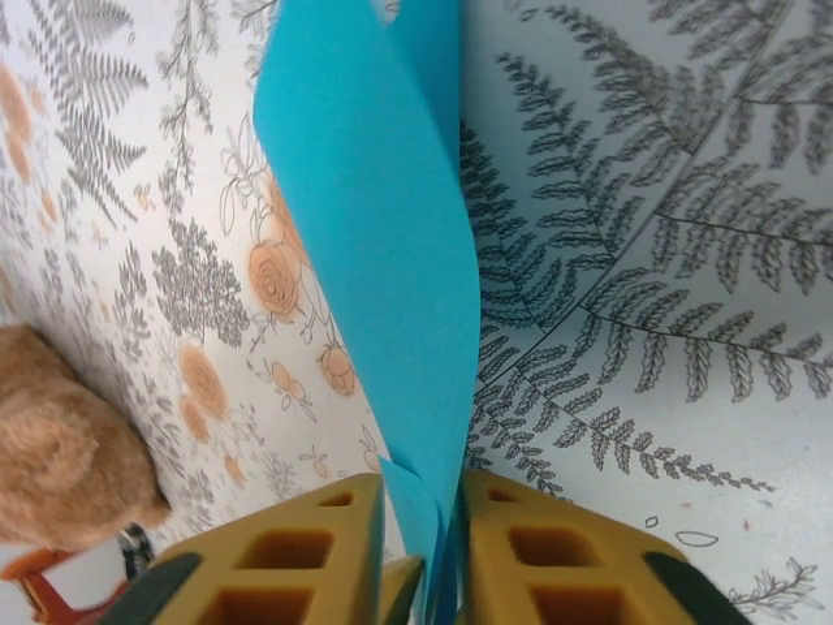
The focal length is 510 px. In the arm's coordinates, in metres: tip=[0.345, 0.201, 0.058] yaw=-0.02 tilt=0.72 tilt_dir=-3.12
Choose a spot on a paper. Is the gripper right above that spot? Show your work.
Paper: pixel (357, 136)
Going straight down, the gripper lands at: (542, 387)
Error right in the picture ~ -0.039 m
Error up in the picture ~ 0.056 m
Picture right, in the arm's axes = (cos(yaw), sin(yaw)) = (cos(-0.02), sin(-0.02)) = (1.000, -0.020)
Picture up, in the arm's axes = (-sin(yaw), cos(yaw)) = (0.020, 1.000)
Move = error right * picture right + error up * picture up = -0.039 * (1.000, -0.020) + 0.056 * (0.020, 1.000) = (-0.038, 0.057) m
New position = tip + move = (0.345, 0.201) + (-0.038, 0.057) = (0.307, 0.258) m
Length of the move = sqrt((-0.038)**2 + 0.057**2) = 0.069 m
Lined up (within 0.02 m)? 0.069 >= 0.02, so no
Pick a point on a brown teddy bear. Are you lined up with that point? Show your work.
Brown teddy bear: pixel (76, 468)
Going straight down, the gripper lands at: (542, 387)
Error right in the picture ~ -0.266 m
Error up in the picture ~ -0.153 m
Picture right, in the arm's axes = (cos(yaw), sin(yaw)) = (cos(-0.02), sin(-0.02)) = (1.000, -0.020)
Picture up, in the arm's axes = (-sin(yaw), cos(yaw)) = (0.020, 1.000)
Move = error right * picture right + error up * picture up = -0.266 * (1.000, -0.020) + (-0.153) * (0.020, 1.000) = (-0.269, -0.148) m
New position = tip + move = (0.345, 0.201) + (-0.269, -0.148) = (0.076, 0.053) m
Length of the move = sqrt((-0.269)**2 + (-0.148)**2) = 0.307 m
Lined up (within 0.02 m)? 0.307 >= 0.02, so no
